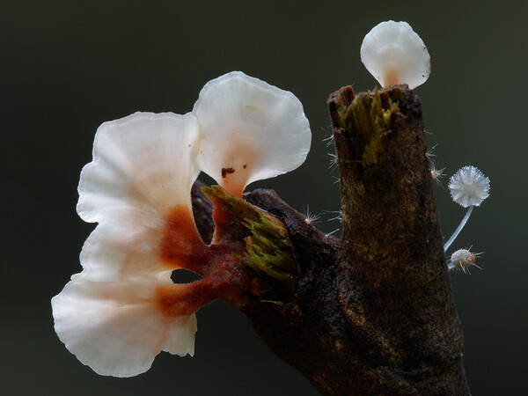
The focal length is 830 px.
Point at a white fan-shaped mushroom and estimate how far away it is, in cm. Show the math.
Pixel: (134, 245)
Edges: (113, 374), (152, 115)
Apparent span = √((152 − 113)² + (374 − 115)²) = 262 px
True span ≈ 1.6 cm
Distance = focal length × true span ÷ apparent span = 830 × 1.6 ÷ 262 = 5.1 cm
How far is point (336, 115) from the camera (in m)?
0.047
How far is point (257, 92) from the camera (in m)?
0.050
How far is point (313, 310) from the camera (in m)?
0.050
